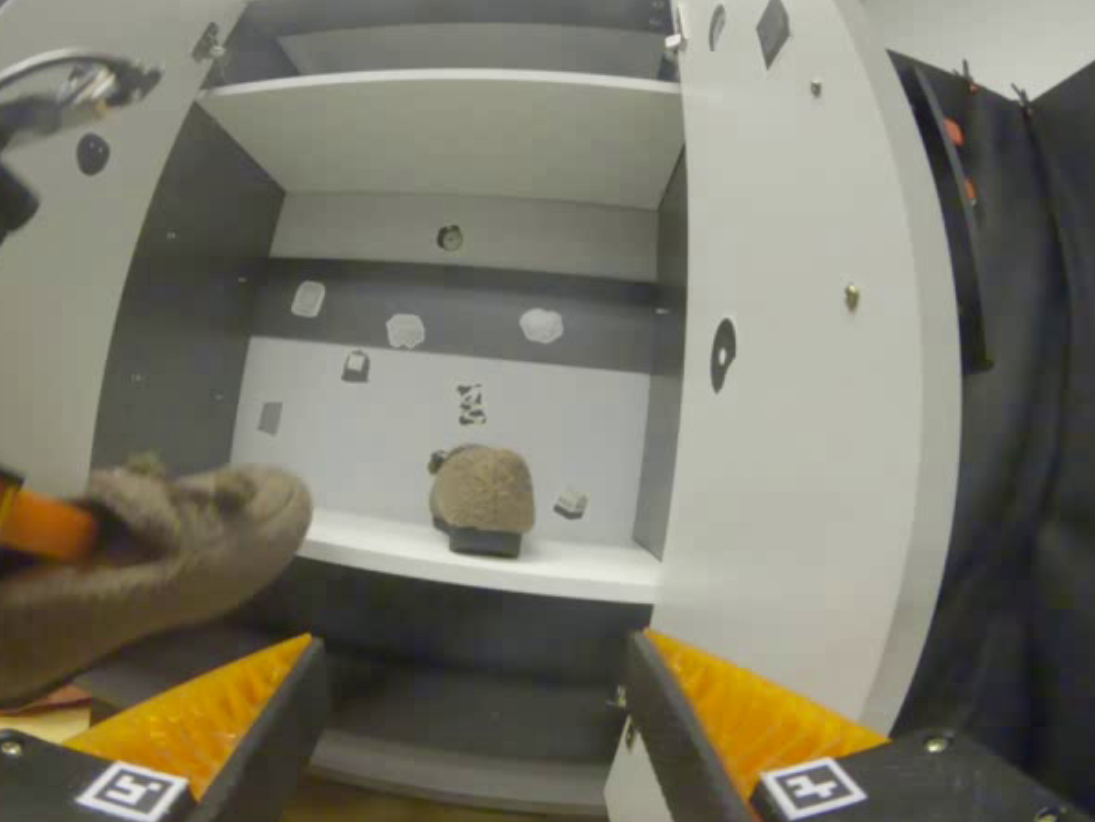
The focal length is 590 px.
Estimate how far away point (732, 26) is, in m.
0.26
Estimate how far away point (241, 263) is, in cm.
65.9
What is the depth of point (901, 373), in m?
0.12
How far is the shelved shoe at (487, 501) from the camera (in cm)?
45.4
